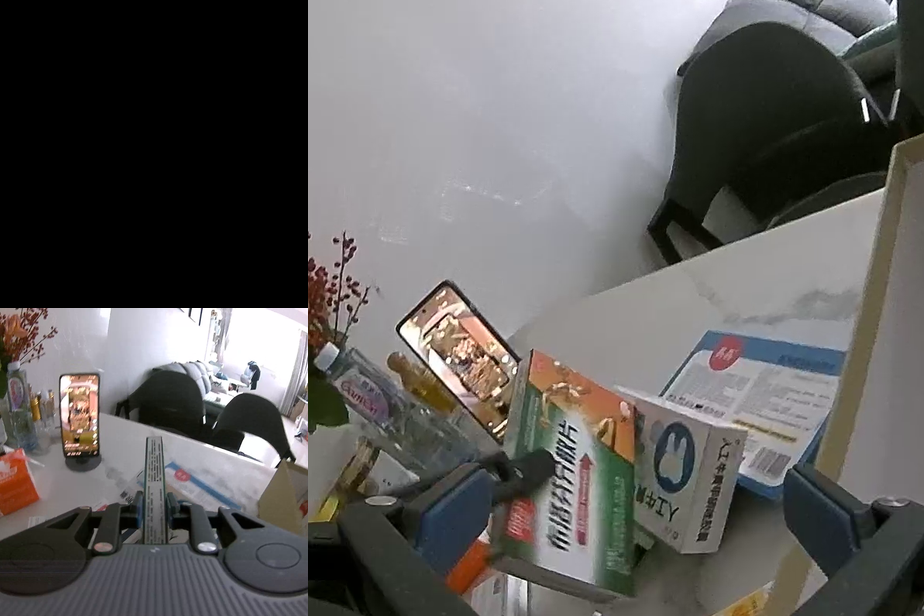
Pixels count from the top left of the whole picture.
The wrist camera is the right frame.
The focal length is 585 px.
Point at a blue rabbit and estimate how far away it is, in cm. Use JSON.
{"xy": [694, 482], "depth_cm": 32.5}
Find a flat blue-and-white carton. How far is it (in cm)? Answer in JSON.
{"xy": [755, 382], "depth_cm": 39.3}
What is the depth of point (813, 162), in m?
1.16
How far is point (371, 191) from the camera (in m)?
0.81
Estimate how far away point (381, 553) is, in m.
0.08
